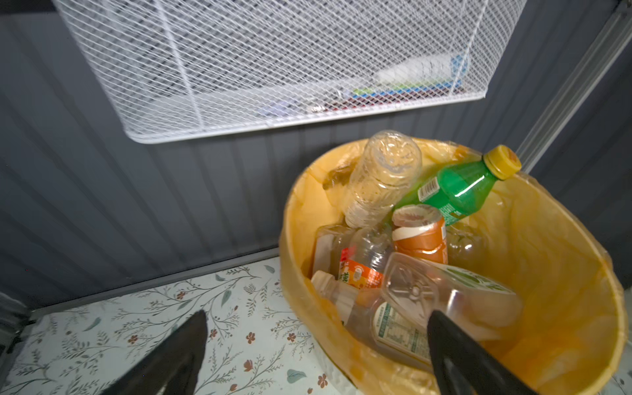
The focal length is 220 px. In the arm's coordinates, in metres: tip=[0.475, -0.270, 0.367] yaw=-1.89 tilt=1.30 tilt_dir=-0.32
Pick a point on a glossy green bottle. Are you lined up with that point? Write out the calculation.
Glossy green bottle: pixel (459, 188)
Going straight down, the gripper lands: below the image
Offset right in the image ≈ 0.163 m
Offset up in the image ≈ 0.154 m
Image right, in the arm's axes = (cos(yaw), sin(yaw)) = (cos(-1.89), sin(-1.89)) = (-0.314, -0.949)
Image up, in the arm's axes = (-sin(yaw), cos(yaw)) = (0.949, -0.314)
Move = offset right × image right + offset up × image up = 0.163 × (-0.314, -0.949) + 0.154 × (0.949, -0.314) = (0.095, -0.203) m
Target = tip + move = (0.475, -0.270) + (0.095, -0.203) = (0.570, -0.473) m
Length of the move = √(0.095² + (-0.203)²) = 0.224 m
Lined up (within 0.02 m)? 0.224 ≥ 0.02, so no
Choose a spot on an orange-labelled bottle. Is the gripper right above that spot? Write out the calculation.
Orange-labelled bottle: pixel (420, 236)
Going straight down, the gripper lands: below the image
Offset right in the image ≈ 0.116 m
Offset up in the image ≈ 0.115 m
Image right, in the arm's axes = (cos(yaw), sin(yaw)) = (cos(-1.89), sin(-1.89)) = (-0.314, -0.949)
Image up, in the arm's axes = (-sin(yaw), cos(yaw)) = (0.949, -0.314)
Move = offset right × image right + offset up × image up = 0.116 × (-0.314, -0.949) + 0.115 × (0.949, -0.314) = (0.073, -0.146) m
Target = tip + move = (0.475, -0.270) + (0.073, -0.146) = (0.548, -0.416) m
Length of the move = √(0.073² + (-0.146)²) = 0.163 m
Lined up (within 0.02 m)? 0.163 ≥ 0.02, so no
